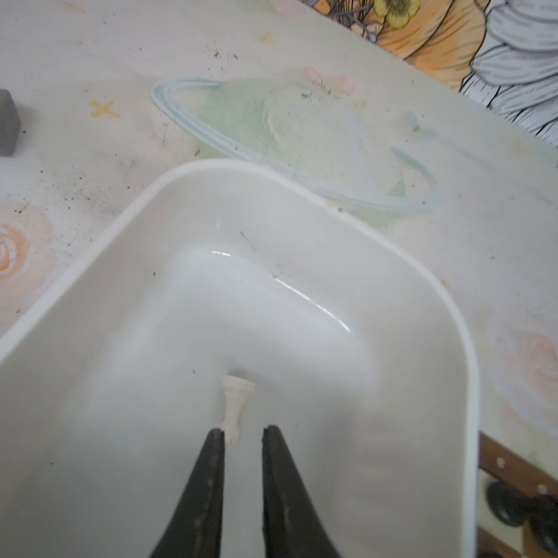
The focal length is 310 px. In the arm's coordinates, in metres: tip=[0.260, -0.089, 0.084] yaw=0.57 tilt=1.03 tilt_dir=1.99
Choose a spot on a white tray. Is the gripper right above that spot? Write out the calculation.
White tray: pixel (229, 275)
Going straight down, the gripper lands at: (205, 460)
Error right in the image ≈ 0.010 m
Error up in the image ≈ 0.095 m
Image right, in the arm's axes = (cos(yaw), sin(yaw)) = (cos(0.57), sin(0.57)) = (0.842, 0.540)
Image up, in the arm's axes = (-sin(yaw), cos(yaw)) = (-0.540, 0.842)
Move = error right * image right + error up * image up = 0.010 * (0.842, 0.540) + 0.095 * (-0.540, 0.842) = (-0.043, 0.085) m
Target = tip + move = (0.260, -0.089) + (-0.043, 0.085) = (0.217, -0.004) m
Distance to move = sqrt((-0.043)^2 + 0.085^2) = 0.095 m
Lined up (within 0.02 m)? 0.095 >= 0.02, so no
